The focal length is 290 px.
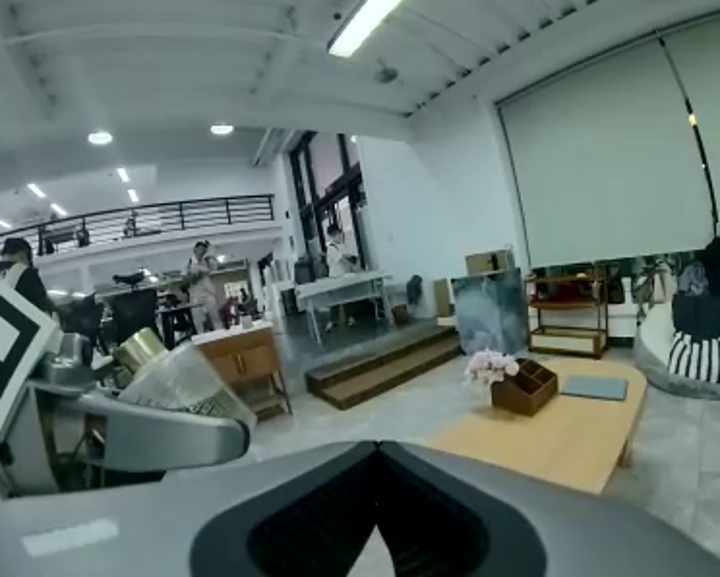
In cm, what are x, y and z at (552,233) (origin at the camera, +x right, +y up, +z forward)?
(177.1, 52.5, 236.6)

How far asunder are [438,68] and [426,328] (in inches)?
106.28

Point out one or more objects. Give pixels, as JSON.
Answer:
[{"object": "held container", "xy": [153, 368]}]

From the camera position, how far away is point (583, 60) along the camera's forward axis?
1.714 meters

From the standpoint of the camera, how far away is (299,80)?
2.313m

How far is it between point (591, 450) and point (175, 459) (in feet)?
2.765

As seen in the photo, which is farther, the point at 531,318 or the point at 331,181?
the point at 331,181

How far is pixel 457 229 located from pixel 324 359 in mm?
1999

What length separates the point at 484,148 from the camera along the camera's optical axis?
2.619 metres

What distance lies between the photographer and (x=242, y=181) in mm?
6338

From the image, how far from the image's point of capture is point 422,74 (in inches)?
96.43

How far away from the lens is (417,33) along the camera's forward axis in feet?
6.178

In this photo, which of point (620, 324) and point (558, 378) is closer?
point (558, 378)

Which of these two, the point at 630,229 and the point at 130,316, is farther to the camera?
the point at 130,316

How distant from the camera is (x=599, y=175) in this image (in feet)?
6.238

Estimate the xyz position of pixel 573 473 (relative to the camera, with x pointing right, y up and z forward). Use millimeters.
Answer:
(480, -418, 493)

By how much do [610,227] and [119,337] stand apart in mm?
4467

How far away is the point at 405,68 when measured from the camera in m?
2.337
